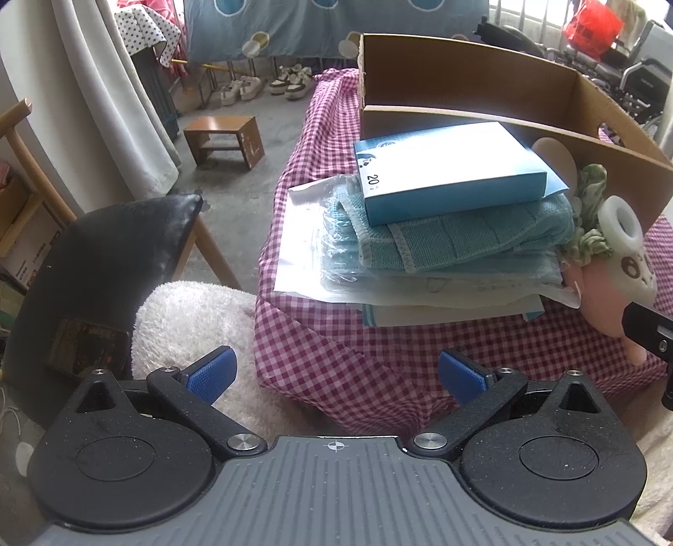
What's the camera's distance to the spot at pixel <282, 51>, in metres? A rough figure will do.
1.48
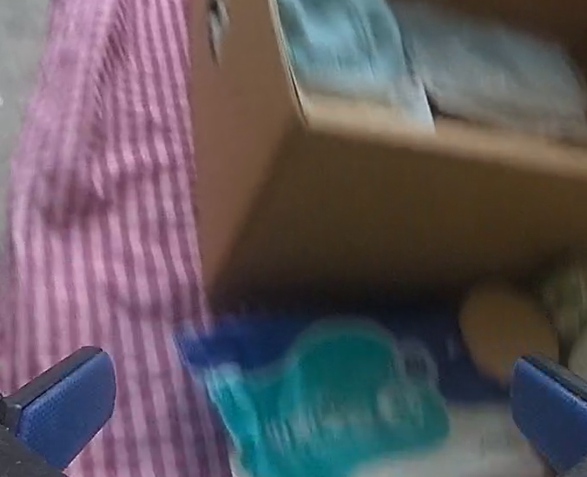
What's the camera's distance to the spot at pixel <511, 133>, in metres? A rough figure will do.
0.43
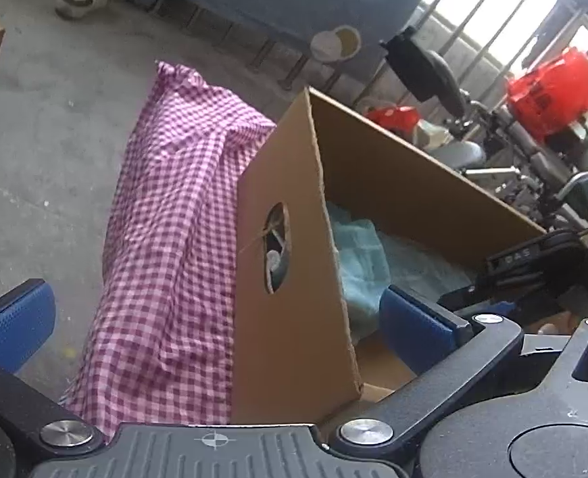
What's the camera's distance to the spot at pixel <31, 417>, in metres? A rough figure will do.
0.06
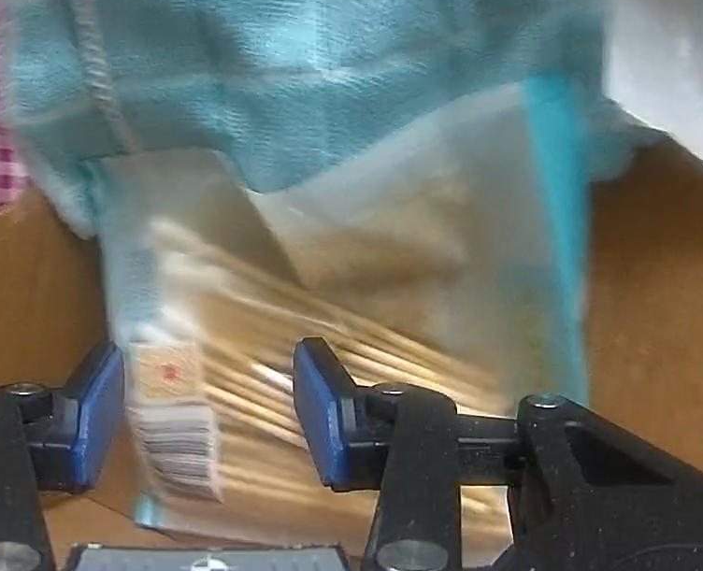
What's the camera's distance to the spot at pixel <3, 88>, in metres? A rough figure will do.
0.14
